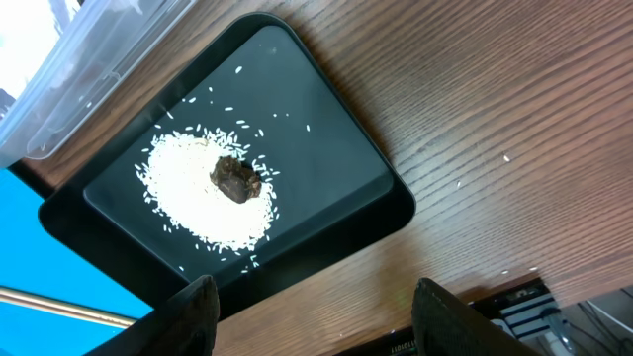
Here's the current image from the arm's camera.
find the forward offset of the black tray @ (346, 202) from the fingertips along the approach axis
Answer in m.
0.181 metres.

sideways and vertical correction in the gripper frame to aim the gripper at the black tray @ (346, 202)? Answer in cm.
Right: 2.8 centimetres and down: 6.9 centimetres.

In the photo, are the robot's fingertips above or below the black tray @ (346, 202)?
Below.

